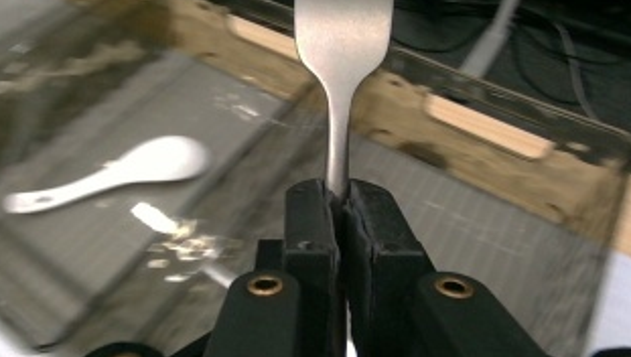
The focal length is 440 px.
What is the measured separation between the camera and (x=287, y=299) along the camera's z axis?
6.5cm

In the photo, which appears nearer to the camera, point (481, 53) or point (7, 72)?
point (7, 72)

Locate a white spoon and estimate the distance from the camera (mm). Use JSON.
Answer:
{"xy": [114, 175], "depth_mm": 305}

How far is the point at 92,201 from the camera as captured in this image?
299mm

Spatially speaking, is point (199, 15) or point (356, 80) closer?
point (356, 80)

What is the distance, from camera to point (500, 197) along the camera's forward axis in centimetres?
31.3

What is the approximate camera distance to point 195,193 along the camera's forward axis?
0.307m

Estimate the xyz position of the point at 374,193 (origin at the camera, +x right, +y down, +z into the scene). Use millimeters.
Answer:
(12, 3, 94)

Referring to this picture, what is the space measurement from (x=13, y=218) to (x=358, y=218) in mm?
297

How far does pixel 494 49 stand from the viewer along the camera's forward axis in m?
1.462

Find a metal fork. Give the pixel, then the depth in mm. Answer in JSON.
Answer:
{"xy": [341, 31], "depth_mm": 88}

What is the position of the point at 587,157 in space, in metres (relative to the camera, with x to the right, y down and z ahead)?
(0.162, -0.013, 0.273)

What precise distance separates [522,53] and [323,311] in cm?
160.2

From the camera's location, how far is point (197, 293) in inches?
10.32

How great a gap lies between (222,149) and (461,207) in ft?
0.582

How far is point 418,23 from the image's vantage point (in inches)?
62.08

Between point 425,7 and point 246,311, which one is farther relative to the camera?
point 425,7

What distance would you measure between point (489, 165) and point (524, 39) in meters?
1.408

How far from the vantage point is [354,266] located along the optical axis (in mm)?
85
